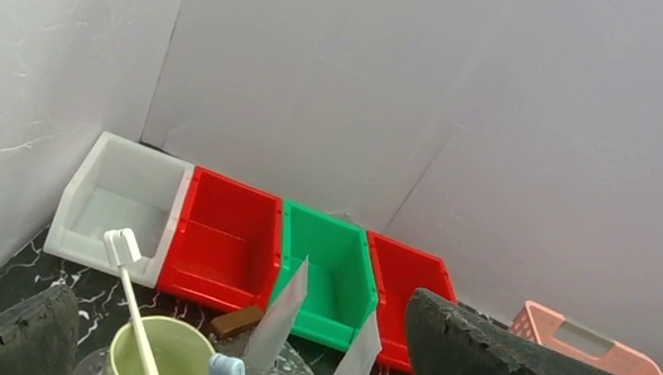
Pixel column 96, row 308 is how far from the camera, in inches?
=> 20.4 in
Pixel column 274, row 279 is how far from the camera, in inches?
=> 23.2 in
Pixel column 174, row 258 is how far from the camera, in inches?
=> 21.8 in
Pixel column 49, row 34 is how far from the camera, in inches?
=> 17.3 in
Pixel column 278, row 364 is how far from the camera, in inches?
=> 21.1 in
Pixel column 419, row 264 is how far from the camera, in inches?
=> 30.0 in
